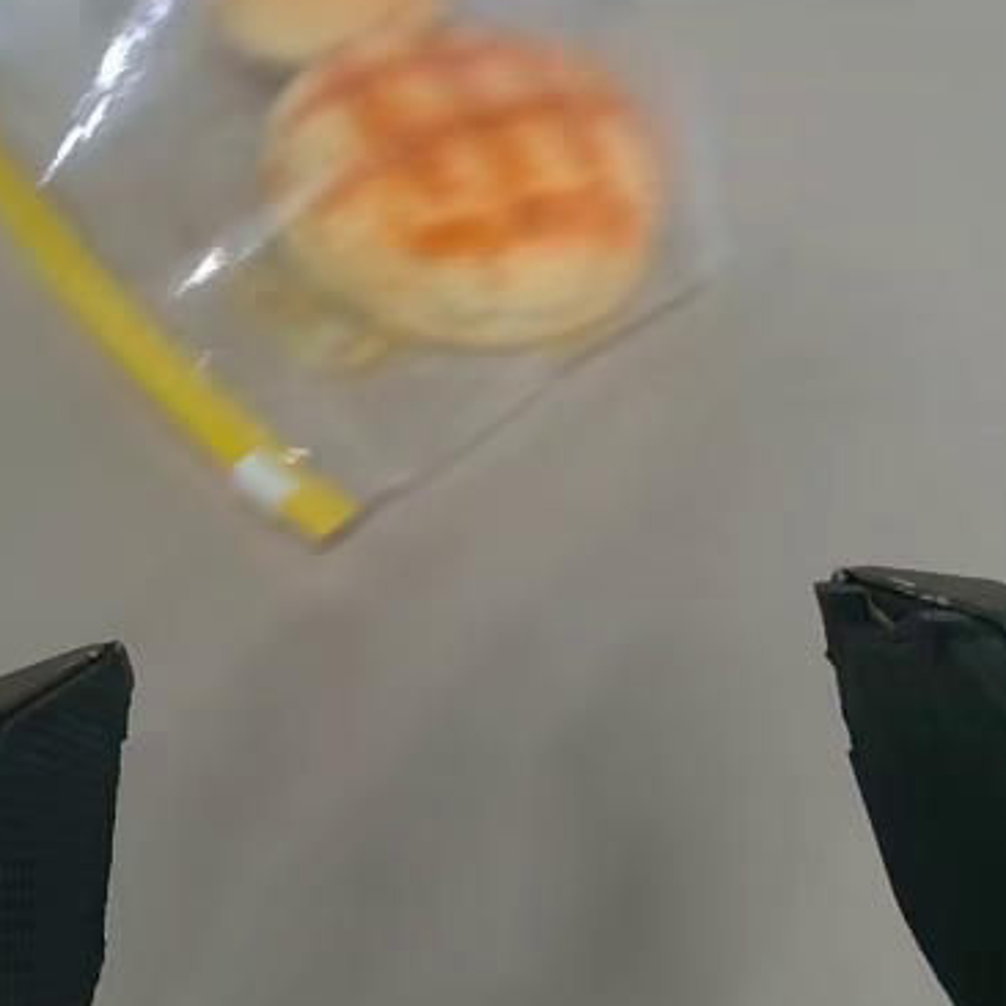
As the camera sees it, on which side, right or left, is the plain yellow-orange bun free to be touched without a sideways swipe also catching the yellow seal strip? right
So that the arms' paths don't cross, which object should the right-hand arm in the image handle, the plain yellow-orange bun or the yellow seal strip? the plain yellow-orange bun
